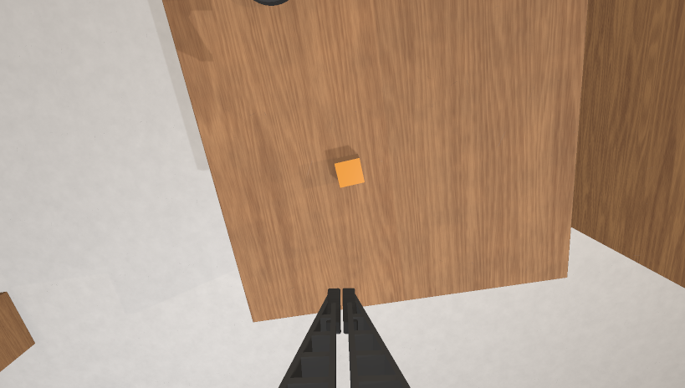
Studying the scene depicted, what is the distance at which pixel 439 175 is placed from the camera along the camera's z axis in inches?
19.34

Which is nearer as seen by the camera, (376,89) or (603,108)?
(376,89)

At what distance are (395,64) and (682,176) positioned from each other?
480 mm

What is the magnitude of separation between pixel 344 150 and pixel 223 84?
19.8 centimetres

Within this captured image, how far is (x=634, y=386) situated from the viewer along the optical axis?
1.772 m

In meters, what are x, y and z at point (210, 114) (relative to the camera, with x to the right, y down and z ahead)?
(-0.194, -0.116, 0.457)

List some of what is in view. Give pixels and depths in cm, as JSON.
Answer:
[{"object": "block", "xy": [349, 171], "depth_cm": 44.8}]

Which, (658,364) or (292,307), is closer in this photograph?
(292,307)

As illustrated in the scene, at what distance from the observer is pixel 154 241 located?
1441 millimetres

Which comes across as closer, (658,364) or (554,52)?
(554,52)

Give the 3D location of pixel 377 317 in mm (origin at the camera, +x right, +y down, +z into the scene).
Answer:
(181, 636, 1593)

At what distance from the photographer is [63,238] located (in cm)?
142.6

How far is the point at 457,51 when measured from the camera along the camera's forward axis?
17.31 inches

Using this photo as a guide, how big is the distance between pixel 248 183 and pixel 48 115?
134.5 centimetres

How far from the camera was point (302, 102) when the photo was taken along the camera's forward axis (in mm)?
455

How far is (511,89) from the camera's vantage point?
456 millimetres

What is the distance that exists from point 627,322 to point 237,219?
2131 millimetres

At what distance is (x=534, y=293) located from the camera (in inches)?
61.98
